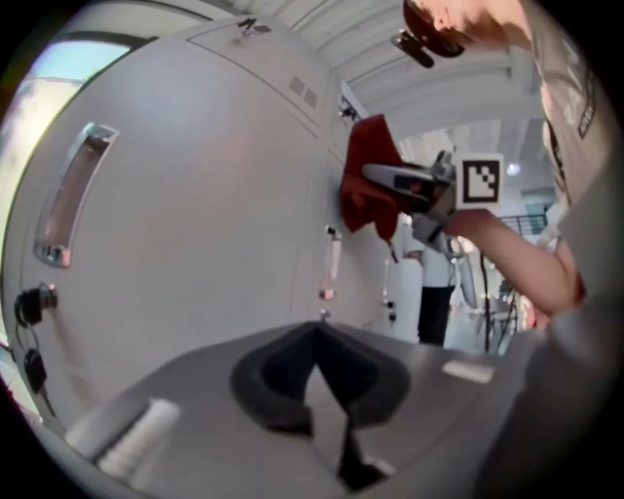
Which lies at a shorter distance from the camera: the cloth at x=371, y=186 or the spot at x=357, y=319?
It looks like the cloth at x=371, y=186 is nearer.
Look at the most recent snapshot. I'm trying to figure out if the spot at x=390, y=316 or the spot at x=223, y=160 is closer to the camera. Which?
Closer: the spot at x=223, y=160
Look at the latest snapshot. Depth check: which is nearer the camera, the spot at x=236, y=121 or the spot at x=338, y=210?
The spot at x=236, y=121 is nearer the lens.
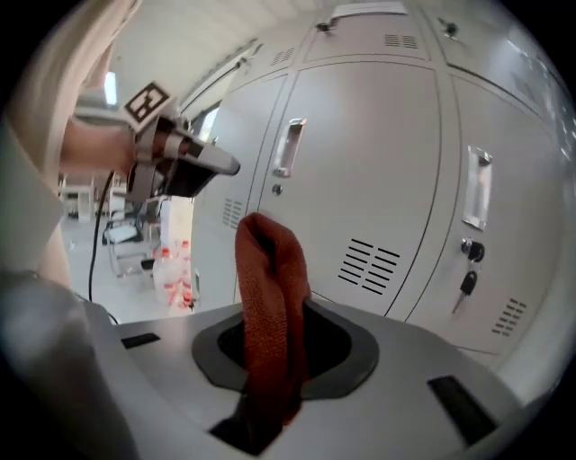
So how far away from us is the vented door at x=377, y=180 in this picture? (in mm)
Approximately 151 mm.
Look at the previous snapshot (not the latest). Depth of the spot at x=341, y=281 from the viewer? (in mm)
It's 240 mm away.
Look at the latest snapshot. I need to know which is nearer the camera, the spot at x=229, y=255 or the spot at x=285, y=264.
That's the spot at x=285, y=264.
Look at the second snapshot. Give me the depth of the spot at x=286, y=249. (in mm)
About 99 mm from the camera.
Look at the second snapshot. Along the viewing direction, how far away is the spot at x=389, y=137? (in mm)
Approximately 137 mm.
